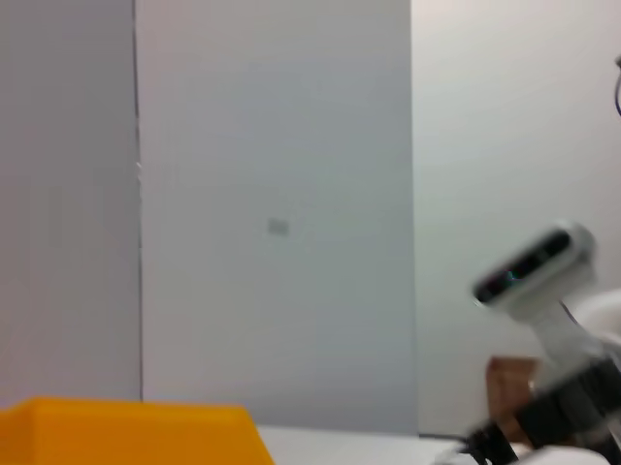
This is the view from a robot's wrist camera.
Question: Please report the distance between the lens and the yellow bin near 127,430. Tell me briefly.
Answer: Looking through the camera, the yellow bin near 127,430 is about 470 millimetres away.

Question: What's the distance from my viewpoint to the surface at 270,356? Tell me briefly.
Answer: Along the camera's viewing axis, the surface at 270,356 is 865 millimetres out.

Question: Find the depth of the surface at 550,163. Tell me briefly.
Answer: The depth of the surface at 550,163 is 1914 millimetres.

Question: How far off is the surface at 403,446 from whoever took this picture? Tell me briefly.
Answer: Relative to the camera, the surface at 403,446 sits at a depth of 715 millimetres.

